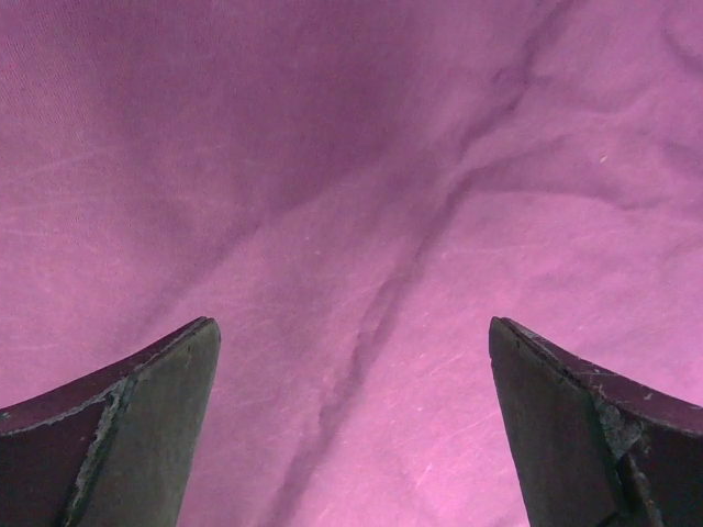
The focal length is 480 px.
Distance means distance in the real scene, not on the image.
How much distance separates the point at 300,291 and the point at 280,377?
49mm

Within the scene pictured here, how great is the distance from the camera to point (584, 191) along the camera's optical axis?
169 mm

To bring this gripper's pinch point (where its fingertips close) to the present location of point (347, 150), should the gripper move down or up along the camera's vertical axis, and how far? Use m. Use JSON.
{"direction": "up", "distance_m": 0.056}

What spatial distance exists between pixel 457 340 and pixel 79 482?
0.16 metres

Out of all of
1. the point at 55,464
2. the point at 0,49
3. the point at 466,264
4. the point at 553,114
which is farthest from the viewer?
the point at 466,264

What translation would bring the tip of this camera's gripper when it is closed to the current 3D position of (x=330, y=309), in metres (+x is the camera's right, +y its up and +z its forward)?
(-0.009, 0.001, 0.042)

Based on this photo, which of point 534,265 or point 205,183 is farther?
point 534,265

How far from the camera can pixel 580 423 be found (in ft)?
0.29

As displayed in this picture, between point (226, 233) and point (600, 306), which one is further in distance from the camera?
point (600, 306)

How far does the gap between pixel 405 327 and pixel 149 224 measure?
4.23 inches

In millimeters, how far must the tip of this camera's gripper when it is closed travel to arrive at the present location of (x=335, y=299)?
40

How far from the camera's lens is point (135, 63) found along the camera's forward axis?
0.13 m

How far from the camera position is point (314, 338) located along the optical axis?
19.9cm

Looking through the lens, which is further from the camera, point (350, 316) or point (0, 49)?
point (350, 316)

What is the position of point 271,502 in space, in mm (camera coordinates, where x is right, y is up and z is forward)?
(-45, -135, 267)

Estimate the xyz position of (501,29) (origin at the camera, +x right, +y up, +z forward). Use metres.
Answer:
(0.043, 0.068, 0.136)

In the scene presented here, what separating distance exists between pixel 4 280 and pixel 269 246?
97 millimetres

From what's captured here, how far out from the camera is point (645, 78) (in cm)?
14.8

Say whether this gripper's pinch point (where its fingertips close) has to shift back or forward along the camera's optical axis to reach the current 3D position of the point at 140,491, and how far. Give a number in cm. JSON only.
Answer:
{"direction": "back", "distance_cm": 5.4}

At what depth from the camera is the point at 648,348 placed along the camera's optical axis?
8.72 inches

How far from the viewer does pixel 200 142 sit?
14.7cm

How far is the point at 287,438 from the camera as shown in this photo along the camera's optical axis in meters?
0.24

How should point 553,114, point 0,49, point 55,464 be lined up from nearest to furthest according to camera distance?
1. point 55,464
2. point 0,49
3. point 553,114

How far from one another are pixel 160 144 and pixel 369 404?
5.84 inches

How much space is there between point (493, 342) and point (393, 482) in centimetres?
16.0

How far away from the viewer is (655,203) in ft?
0.57

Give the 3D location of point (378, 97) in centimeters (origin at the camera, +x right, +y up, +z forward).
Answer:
(0.8, 5.0, 14.4)
